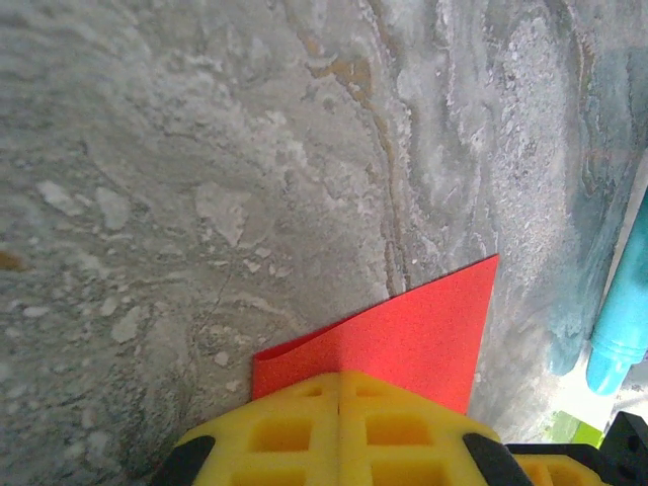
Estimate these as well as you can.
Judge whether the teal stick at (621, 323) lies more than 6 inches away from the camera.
yes
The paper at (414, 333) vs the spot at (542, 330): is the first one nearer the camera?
yes
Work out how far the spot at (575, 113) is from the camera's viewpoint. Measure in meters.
about 0.148 meters
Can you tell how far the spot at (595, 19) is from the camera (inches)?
about 5.4 inches
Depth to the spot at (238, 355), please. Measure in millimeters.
about 71 millimeters
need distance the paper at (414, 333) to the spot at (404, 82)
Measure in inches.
about 2.6 inches
